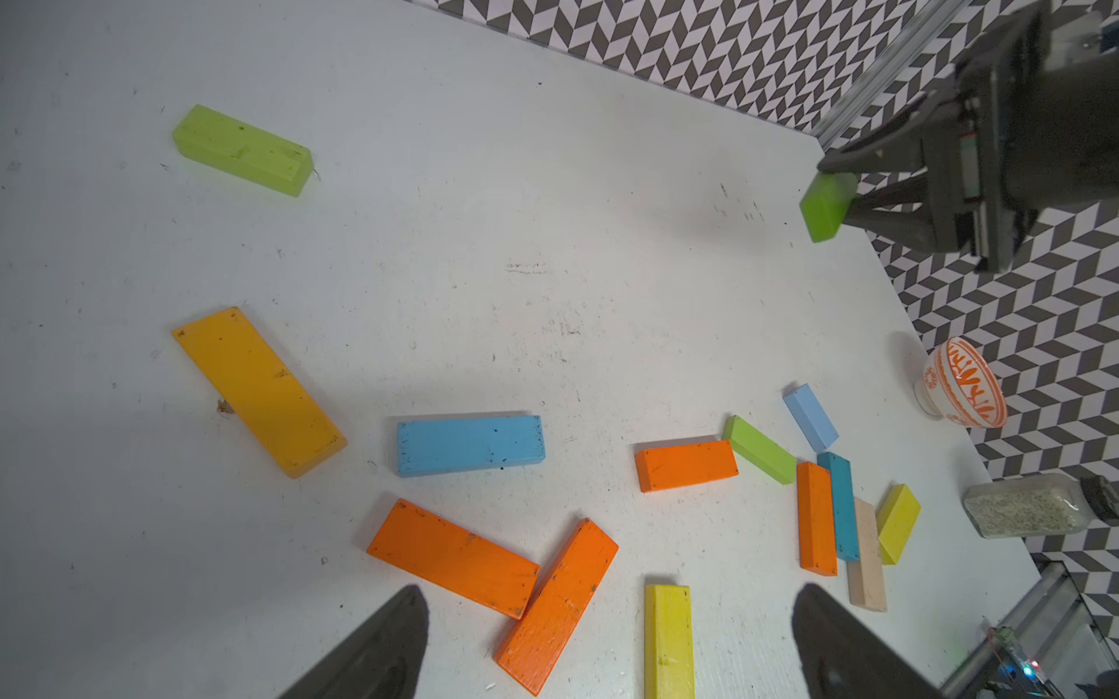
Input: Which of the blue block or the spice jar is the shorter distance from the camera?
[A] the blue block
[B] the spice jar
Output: [A] the blue block
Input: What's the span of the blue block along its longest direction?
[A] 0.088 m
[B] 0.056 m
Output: [A] 0.088 m
